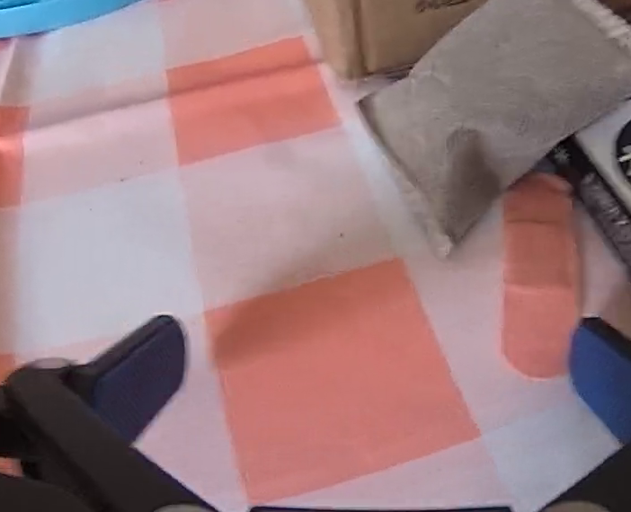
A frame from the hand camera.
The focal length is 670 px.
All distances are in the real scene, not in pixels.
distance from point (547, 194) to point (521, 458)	79mm.
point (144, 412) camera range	127mm.
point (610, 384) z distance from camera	119mm.
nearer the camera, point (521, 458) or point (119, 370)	Point (119, 370).
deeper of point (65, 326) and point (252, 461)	Point (65, 326).
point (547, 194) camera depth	184mm.
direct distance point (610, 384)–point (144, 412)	90mm.
